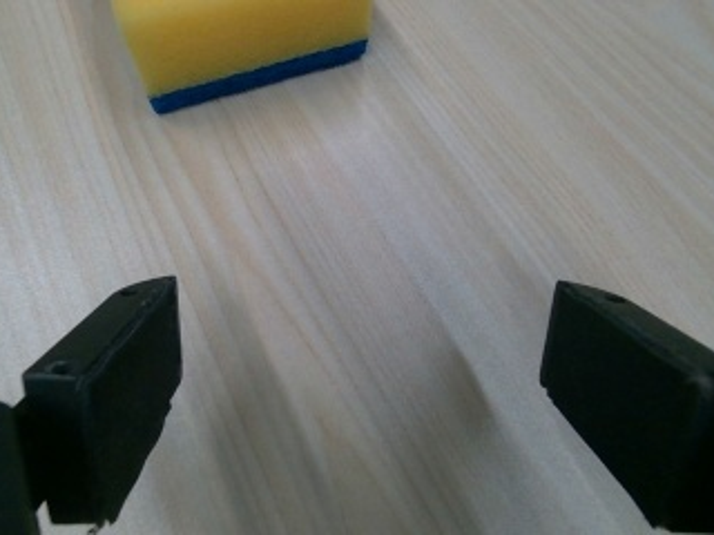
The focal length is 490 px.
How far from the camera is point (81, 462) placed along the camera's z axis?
58 mm

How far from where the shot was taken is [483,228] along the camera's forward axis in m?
0.140

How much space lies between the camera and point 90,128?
5.41 inches

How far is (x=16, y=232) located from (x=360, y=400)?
10.3 cm

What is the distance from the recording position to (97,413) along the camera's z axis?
0.058 m

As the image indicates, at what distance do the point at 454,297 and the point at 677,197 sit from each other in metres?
0.075

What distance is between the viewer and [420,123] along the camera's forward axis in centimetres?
15.0

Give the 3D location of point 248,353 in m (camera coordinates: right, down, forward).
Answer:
(-0.028, 0.022, 0.121)

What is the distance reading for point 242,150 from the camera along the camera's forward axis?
141 millimetres

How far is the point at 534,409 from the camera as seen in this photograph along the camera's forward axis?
125 mm

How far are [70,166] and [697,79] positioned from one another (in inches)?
7.78

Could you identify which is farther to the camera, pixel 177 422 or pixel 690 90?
pixel 690 90

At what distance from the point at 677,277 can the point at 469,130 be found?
0.231 feet

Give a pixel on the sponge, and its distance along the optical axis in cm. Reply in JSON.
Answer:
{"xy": [244, 39], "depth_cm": 12.9}

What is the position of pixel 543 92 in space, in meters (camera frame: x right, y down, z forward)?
(0.058, -0.055, 0.159)

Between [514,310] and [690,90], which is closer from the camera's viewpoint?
[514,310]

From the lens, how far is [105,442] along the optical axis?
61 mm

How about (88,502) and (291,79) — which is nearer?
(88,502)
